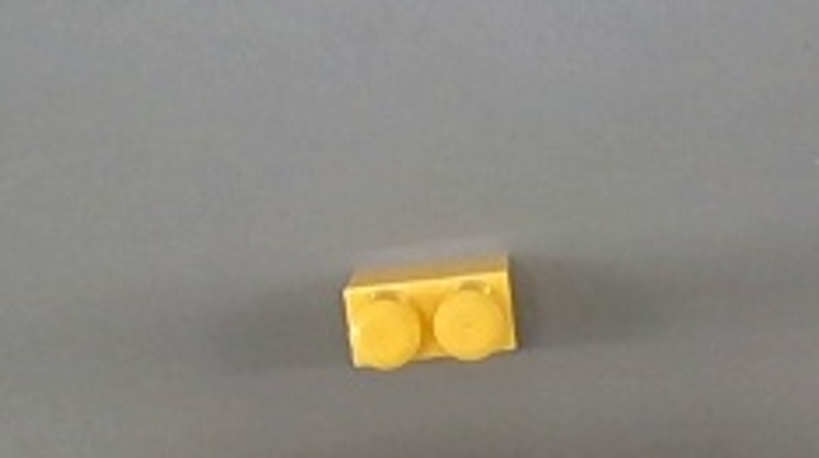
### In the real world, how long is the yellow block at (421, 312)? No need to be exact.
about 0.06 metres

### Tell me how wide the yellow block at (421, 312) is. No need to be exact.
about 0.03 metres

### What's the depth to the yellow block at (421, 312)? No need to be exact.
about 0.52 metres

